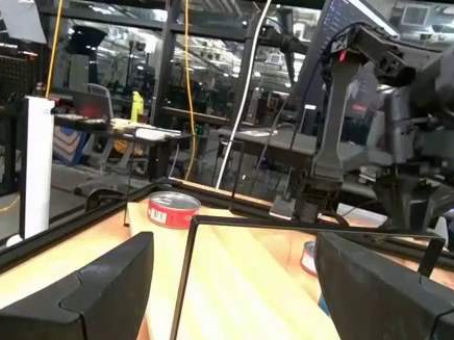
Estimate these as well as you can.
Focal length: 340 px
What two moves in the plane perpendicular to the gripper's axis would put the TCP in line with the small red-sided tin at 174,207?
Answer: The alignment correction needed for the small red-sided tin at 174,207 in the end effector's frame is 5.8 cm to the left and 14.9 cm down.
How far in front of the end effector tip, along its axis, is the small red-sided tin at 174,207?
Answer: About 39.0 cm.
